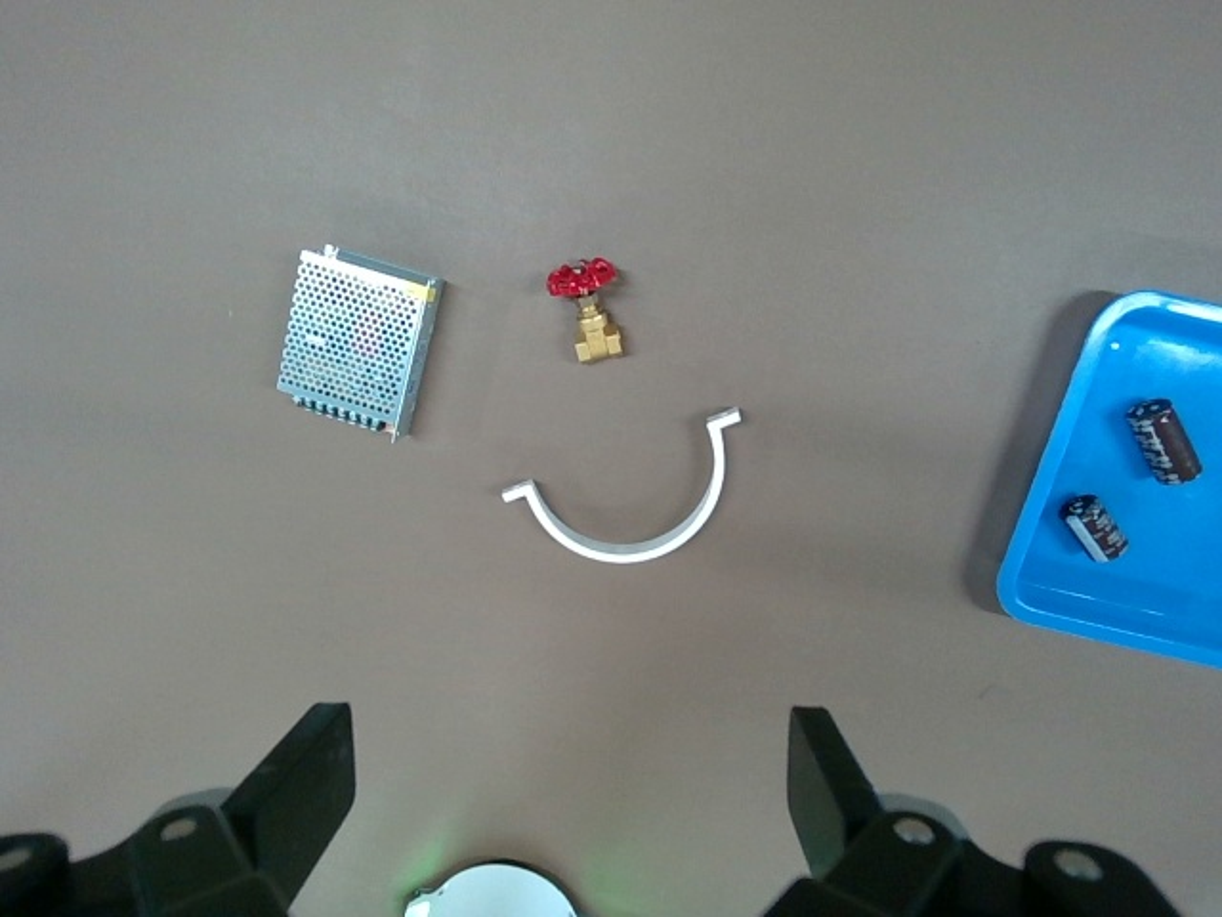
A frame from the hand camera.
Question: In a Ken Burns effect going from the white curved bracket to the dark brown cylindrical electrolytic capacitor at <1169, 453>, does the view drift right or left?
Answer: right

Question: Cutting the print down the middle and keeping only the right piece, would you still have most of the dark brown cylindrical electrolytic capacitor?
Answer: yes

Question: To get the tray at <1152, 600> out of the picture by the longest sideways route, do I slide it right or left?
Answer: left

